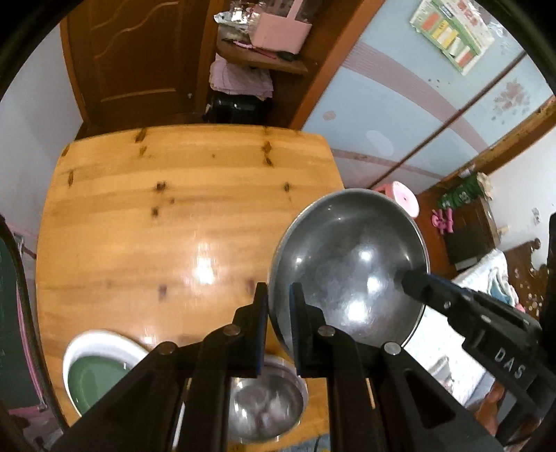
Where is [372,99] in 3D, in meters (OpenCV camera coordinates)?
(0.365, -0.517, 0.634)

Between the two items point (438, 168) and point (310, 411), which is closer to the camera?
point (310, 411)

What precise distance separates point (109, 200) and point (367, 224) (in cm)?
39.4

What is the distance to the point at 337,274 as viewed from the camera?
13.6 centimetres

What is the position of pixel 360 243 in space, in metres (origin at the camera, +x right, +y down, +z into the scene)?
(0.057, 0.005, 0.136)

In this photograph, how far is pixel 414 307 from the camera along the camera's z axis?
11.9 cm

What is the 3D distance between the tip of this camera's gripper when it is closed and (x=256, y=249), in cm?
22.1

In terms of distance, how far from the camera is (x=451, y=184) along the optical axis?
1787mm

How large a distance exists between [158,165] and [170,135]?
0.082 metres

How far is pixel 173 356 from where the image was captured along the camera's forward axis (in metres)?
0.060

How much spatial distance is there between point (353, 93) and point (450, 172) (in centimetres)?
140.5

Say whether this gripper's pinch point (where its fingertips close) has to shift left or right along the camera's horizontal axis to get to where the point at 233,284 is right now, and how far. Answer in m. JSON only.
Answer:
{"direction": "left", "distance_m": 0.066}

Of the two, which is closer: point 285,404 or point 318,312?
point 318,312

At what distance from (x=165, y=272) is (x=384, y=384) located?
1.032ft

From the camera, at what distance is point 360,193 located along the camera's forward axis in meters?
0.121

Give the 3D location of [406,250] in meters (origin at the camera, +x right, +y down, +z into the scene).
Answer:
(0.091, 0.010, 0.130)

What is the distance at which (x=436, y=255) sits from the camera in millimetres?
1535

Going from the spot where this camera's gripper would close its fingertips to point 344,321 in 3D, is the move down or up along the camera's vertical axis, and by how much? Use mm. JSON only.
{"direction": "down", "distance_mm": 23}

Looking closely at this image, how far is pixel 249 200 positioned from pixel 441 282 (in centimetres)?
32.3

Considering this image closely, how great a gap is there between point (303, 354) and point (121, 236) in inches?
13.48

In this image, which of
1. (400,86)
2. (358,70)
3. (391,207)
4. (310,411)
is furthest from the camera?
(400,86)

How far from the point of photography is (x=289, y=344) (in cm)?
10.8

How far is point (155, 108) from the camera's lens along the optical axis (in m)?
1.070

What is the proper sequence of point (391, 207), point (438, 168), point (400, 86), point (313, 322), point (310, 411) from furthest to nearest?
point (438, 168) > point (400, 86) > point (310, 411) > point (391, 207) > point (313, 322)

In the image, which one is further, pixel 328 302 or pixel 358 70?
pixel 358 70

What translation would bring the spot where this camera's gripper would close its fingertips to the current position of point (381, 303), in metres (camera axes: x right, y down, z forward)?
(0.074, 0.013, 0.002)

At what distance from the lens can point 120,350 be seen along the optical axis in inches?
8.42
